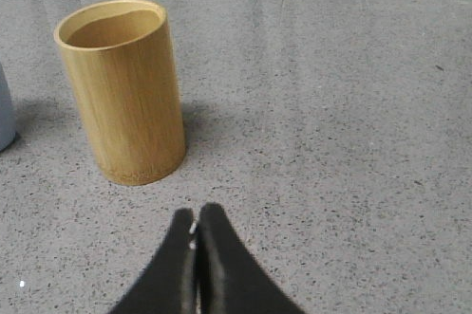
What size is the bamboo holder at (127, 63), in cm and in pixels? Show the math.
Physical span ≈ 14.7 cm
Opposite edges: (102, 2), (160, 178)
Apparent span = √((160 − 102)² + (178 − 2)²) = 185 px
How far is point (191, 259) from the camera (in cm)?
8.7
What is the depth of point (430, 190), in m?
0.350
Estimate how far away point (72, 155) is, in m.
0.423
